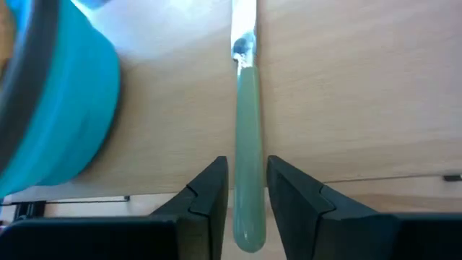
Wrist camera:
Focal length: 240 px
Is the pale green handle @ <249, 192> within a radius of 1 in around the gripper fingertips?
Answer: yep
